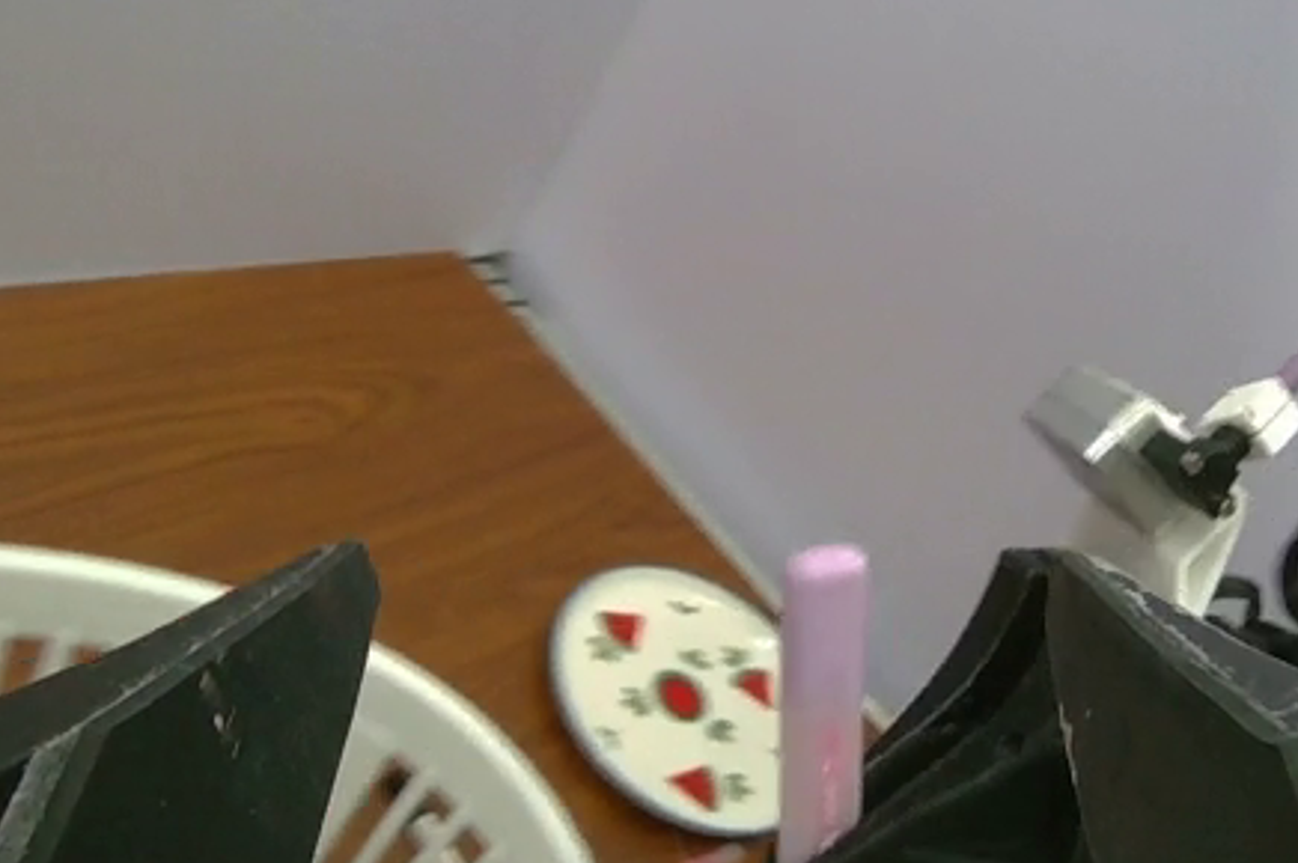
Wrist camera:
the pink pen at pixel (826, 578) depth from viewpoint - 11in
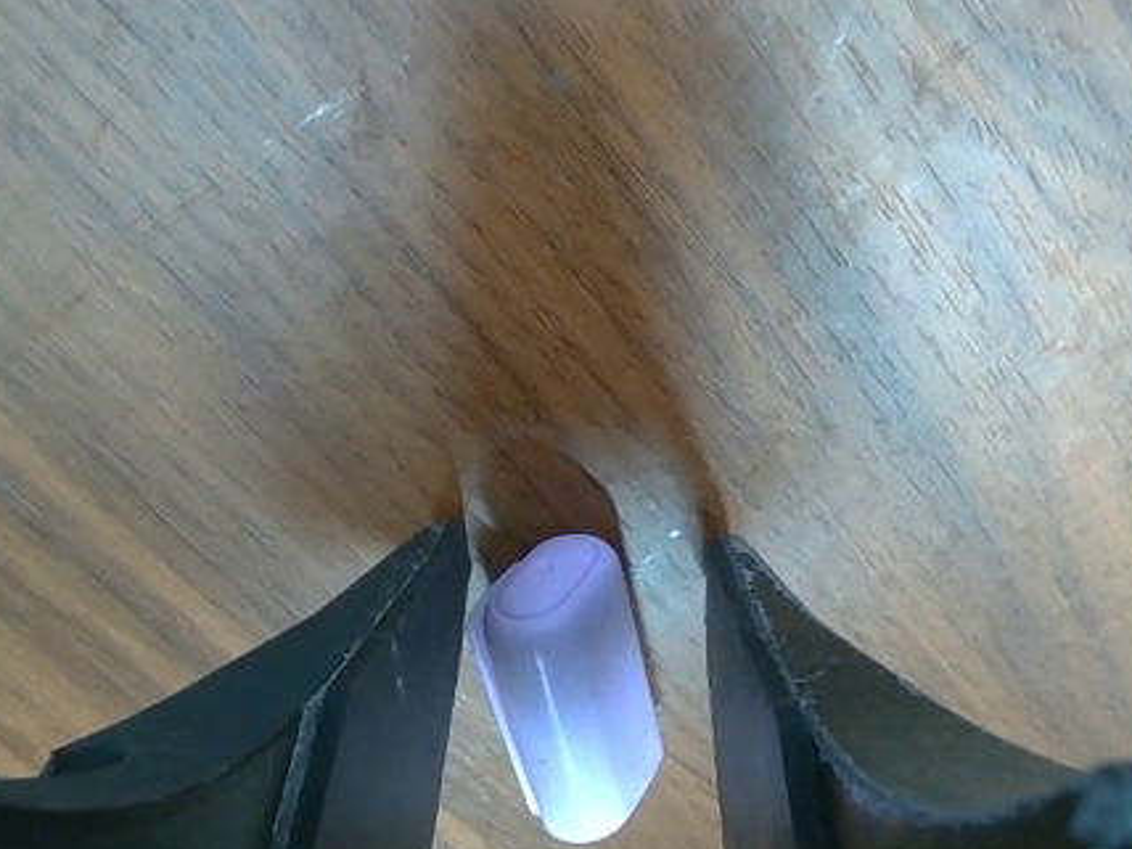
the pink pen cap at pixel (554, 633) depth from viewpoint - 5in
